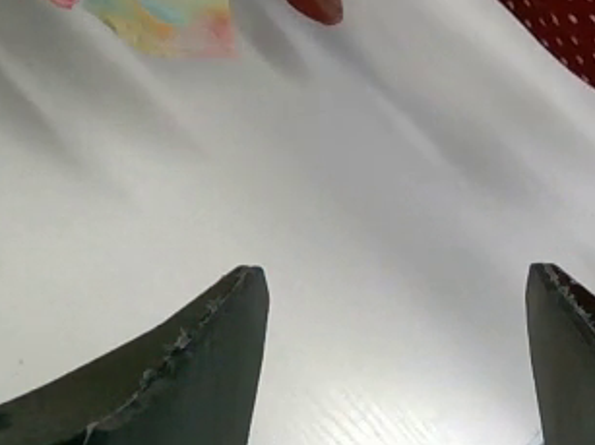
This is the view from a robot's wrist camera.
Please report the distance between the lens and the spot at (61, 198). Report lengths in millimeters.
489 mm.
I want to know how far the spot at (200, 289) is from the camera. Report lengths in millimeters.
480 mm.
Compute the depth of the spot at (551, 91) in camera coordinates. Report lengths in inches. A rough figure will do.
24 in.
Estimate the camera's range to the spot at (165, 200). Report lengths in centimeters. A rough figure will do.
50 cm.
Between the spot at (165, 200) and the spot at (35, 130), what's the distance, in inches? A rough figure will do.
4 in.
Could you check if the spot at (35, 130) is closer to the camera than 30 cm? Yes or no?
No.
